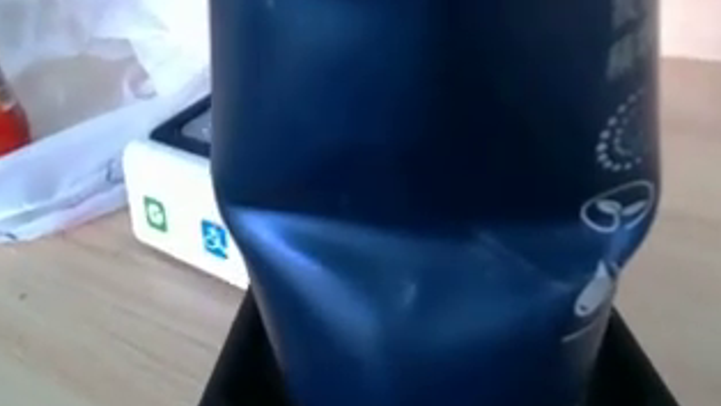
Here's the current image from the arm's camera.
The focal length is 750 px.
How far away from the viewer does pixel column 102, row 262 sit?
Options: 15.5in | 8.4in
15.5in

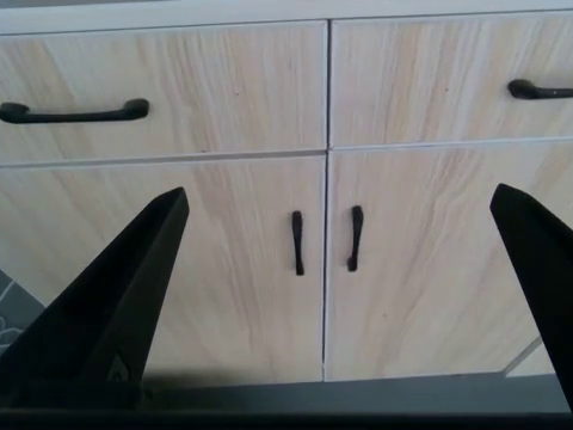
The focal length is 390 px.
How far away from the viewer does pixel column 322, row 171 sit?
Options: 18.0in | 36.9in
18.0in

